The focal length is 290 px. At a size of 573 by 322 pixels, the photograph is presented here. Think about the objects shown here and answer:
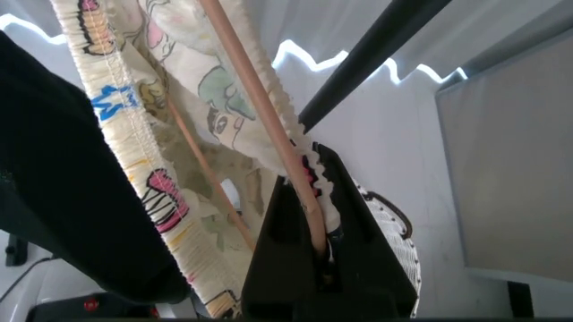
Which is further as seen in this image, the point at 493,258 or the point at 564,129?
the point at 493,258

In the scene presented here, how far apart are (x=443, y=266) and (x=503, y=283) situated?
305 millimetres

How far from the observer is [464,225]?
1.224 meters

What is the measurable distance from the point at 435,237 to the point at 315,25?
0.991 meters

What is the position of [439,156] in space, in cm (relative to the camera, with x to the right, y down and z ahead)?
(69.4, -1.6, 129.3)

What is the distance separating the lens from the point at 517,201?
103.6cm

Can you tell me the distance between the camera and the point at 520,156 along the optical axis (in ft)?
3.368

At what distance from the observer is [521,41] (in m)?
1.036

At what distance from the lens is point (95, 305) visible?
0.694 meters

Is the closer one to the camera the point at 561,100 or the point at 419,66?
the point at 561,100

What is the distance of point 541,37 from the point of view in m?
0.979

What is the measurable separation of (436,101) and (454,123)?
0.471ft

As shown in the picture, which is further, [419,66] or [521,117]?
[419,66]

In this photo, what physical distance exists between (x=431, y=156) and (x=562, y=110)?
46.2 cm

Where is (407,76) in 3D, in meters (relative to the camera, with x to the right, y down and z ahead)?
(0.560, -0.384, 1.310)

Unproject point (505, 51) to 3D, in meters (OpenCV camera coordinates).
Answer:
(0.847, -0.420, 1.092)

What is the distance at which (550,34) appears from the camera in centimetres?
95.5

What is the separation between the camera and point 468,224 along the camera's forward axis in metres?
1.206

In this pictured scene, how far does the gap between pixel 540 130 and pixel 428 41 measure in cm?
49.5

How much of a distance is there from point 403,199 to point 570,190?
0.521 meters

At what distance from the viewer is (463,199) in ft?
4.027
